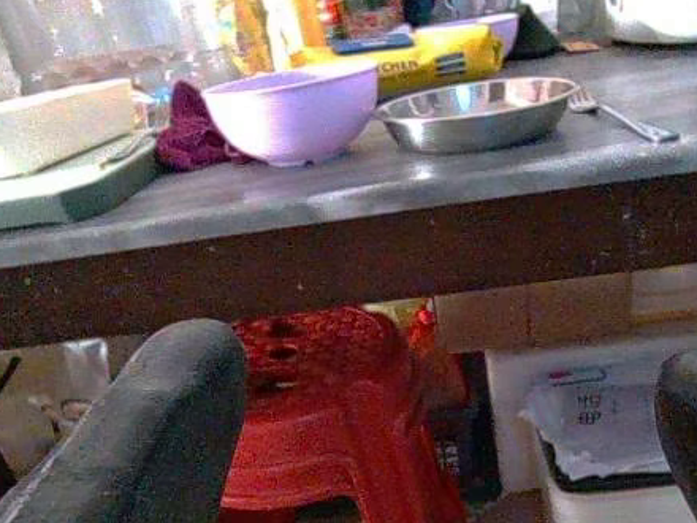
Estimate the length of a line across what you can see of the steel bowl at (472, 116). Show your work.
Physical size ≈ 12.5 cm
Opposite edges: (389, 128), (566, 104)
Size in pixels = √((566 − 389)² + (128 − 104)²) = 179 px
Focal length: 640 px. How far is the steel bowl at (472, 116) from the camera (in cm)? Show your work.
Depth = focal length × physical size ÷ size in pixels = 640 × 12.5 ÷ 179 = 44.7 cm
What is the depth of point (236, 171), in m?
0.509
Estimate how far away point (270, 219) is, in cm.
41.5
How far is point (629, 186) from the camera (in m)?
0.425
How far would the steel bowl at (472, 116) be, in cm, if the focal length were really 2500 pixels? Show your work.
Depth = focal length × physical size ÷ size in pixels = 2500 × 12.5 ÷ 179 = 174.6 cm
